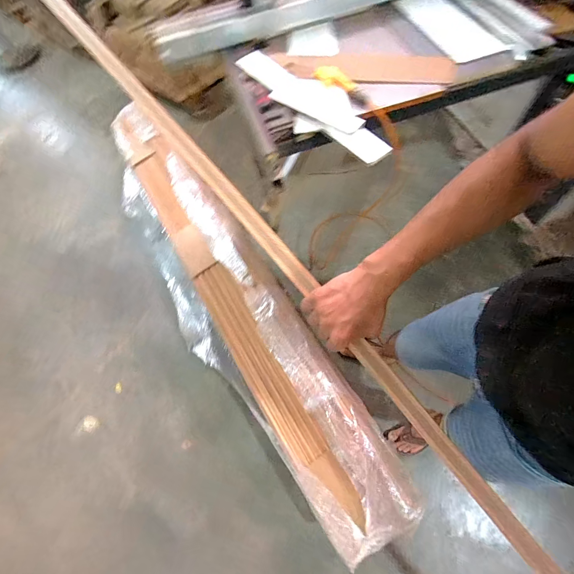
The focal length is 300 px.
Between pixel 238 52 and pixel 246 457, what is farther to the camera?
pixel 246 457

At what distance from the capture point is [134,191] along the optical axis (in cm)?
161.3

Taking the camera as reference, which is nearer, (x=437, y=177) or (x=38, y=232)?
(x=437, y=177)

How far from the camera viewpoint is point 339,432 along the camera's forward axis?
928mm

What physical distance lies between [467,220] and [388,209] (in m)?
1.49

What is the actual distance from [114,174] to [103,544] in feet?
6.73

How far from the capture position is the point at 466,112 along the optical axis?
1.58 meters

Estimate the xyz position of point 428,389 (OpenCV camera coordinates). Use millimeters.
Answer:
(598, 433, 1240)

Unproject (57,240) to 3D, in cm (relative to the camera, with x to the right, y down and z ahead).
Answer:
(-150.9, -30.8, 198.9)

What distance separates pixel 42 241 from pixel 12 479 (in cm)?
136.9

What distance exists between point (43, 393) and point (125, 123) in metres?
1.41

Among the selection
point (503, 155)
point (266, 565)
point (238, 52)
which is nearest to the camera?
point (503, 155)

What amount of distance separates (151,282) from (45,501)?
1.04 meters

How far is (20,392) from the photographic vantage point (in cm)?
142.1

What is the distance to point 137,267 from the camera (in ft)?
5.89

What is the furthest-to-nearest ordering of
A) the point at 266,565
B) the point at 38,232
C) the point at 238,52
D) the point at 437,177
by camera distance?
1. the point at 38,232
2. the point at 437,177
3. the point at 266,565
4. the point at 238,52

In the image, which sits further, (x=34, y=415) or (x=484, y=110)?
(x=484, y=110)

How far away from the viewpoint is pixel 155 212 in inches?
59.95

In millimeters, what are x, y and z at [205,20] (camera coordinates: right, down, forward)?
(-249, -823, 927)

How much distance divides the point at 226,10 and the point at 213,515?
1.74m

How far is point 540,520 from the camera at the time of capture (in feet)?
3.30

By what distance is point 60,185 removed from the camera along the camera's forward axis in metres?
1.95

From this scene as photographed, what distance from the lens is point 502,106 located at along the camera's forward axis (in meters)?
1.52
